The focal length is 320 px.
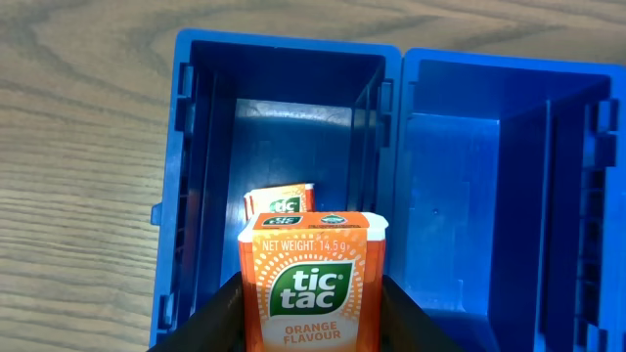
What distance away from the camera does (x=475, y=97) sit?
0.17 m

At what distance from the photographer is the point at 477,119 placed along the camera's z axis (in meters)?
0.21

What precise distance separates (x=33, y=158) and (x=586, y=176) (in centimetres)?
32.2

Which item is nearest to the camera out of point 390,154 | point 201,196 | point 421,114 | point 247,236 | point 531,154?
point 247,236

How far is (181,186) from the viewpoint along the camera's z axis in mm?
138

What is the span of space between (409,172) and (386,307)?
0.235 ft

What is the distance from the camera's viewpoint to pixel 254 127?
209 mm

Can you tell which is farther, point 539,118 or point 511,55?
point 511,55

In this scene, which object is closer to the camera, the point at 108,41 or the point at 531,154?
the point at 531,154

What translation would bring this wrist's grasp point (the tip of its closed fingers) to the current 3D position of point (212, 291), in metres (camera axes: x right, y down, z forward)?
(-0.056, 0.033, 0.093)

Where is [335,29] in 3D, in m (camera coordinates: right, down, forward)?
(0.020, -0.100, 0.215)

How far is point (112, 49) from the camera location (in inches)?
8.46

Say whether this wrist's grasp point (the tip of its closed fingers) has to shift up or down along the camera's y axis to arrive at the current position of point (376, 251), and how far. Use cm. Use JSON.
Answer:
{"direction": "up", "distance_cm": 1.8}

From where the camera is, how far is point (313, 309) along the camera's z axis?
0.259 feet

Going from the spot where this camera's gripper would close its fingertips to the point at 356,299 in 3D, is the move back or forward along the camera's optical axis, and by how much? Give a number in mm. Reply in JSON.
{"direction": "back", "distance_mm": 18}

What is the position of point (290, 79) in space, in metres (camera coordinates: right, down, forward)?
(-0.008, -0.052, 0.170)

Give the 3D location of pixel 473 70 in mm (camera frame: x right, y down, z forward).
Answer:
(75, -47, 141)

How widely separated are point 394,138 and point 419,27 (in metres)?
0.12

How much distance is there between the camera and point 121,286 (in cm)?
21.2

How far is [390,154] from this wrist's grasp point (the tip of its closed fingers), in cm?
6.8

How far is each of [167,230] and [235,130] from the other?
94 millimetres

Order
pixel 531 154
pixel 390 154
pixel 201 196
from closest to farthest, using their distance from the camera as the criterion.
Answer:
pixel 390 154
pixel 201 196
pixel 531 154

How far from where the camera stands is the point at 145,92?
0.21m

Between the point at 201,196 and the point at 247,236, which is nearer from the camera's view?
the point at 247,236

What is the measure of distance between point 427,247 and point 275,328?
157 mm

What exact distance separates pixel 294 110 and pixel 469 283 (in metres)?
0.16

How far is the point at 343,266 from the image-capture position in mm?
77
